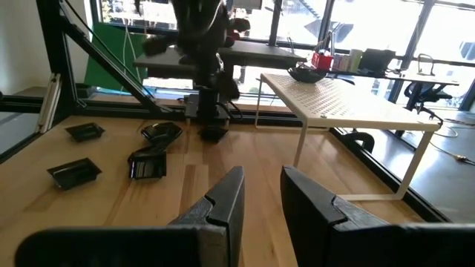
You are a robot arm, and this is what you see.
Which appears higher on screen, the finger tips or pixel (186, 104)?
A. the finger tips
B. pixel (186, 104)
B
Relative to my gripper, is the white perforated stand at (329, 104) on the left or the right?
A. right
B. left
A
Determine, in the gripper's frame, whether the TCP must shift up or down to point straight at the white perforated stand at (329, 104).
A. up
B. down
B
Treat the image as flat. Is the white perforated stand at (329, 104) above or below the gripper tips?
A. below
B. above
B
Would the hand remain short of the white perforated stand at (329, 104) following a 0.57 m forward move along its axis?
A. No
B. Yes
A
